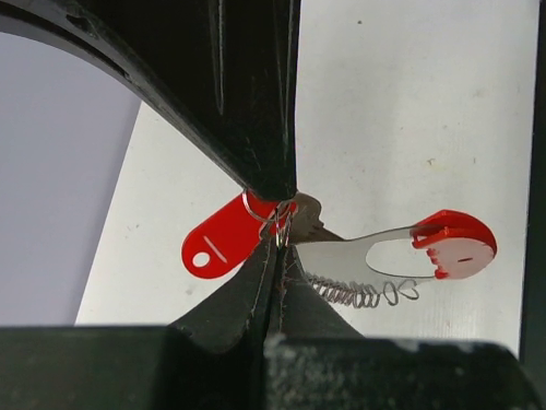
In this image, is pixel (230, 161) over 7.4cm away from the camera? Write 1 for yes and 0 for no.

1

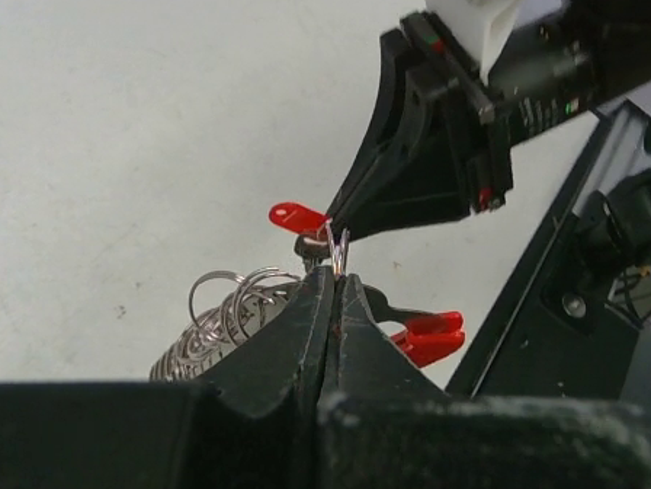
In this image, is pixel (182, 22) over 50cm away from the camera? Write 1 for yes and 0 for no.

1

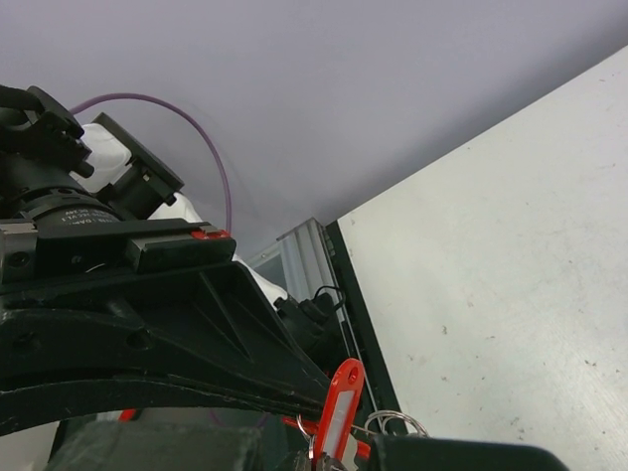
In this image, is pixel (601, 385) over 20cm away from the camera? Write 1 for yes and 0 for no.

1

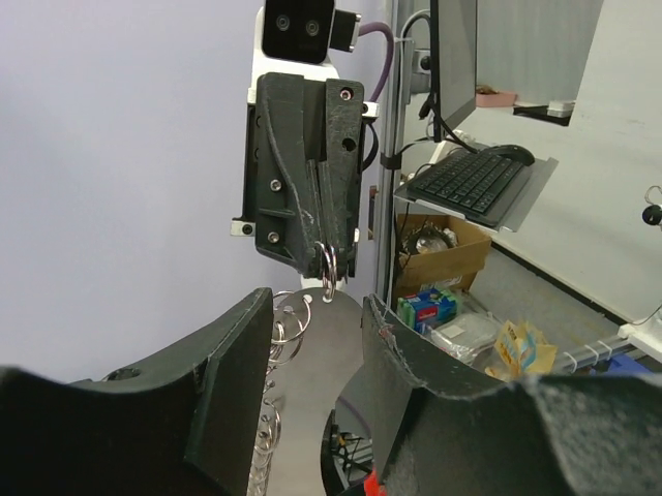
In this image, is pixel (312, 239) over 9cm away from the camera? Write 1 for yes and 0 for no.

1

